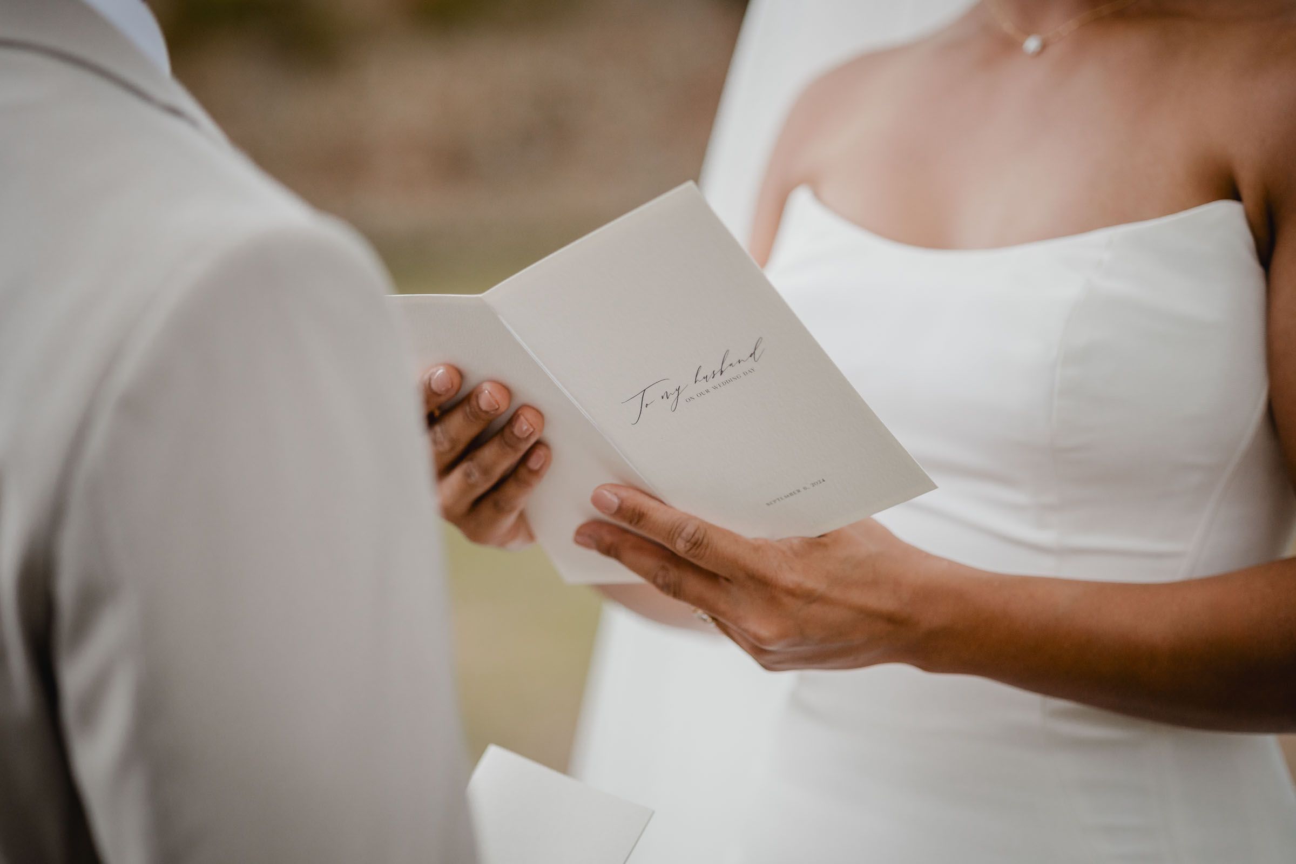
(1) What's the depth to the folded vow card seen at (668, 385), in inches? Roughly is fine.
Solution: 18
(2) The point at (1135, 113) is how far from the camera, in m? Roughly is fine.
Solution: 0.60
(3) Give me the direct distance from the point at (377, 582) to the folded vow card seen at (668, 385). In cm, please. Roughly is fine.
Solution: 19
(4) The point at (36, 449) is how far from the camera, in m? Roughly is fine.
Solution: 0.26
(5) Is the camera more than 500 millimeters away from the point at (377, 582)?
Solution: No
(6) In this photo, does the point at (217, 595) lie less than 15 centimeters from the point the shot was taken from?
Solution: No
